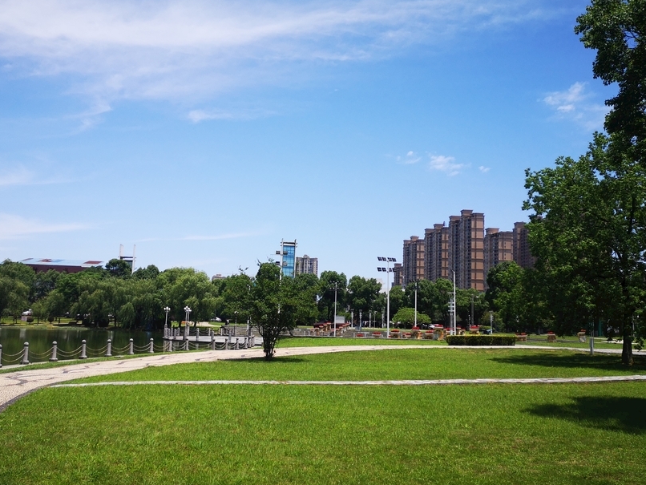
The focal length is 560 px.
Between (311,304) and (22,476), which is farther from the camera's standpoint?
(311,304)

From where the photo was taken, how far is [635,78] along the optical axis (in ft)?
44.8

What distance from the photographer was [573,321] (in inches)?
1153

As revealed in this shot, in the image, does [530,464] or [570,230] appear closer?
[530,464]

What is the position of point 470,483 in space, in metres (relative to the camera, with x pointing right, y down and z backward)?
(1.90, 3.13, -7.45)

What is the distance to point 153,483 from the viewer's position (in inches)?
272

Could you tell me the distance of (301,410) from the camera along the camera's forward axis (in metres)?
12.3

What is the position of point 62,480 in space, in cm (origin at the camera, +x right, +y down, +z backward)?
(-327, 299, -693)

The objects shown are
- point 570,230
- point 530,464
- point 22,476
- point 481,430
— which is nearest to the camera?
point 22,476

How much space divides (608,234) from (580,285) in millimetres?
2758

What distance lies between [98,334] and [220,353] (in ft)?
130

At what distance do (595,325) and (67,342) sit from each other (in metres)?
47.4

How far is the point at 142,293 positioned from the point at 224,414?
225 ft

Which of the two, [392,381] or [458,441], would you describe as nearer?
[458,441]

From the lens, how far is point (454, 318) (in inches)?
2282

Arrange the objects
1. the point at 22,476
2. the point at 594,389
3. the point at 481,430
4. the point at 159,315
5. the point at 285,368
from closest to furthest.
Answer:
the point at 22,476 → the point at 481,430 → the point at 594,389 → the point at 285,368 → the point at 159,315

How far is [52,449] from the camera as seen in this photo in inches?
329

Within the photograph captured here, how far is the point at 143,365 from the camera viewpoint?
23.6 meters

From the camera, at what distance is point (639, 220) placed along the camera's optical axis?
2716 centimetres

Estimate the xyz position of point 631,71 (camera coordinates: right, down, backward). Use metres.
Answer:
(7.21, -4.01, -13.59)

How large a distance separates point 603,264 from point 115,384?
2236 cm

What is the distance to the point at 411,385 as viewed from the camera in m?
17.3

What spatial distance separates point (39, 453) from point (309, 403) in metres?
6.40
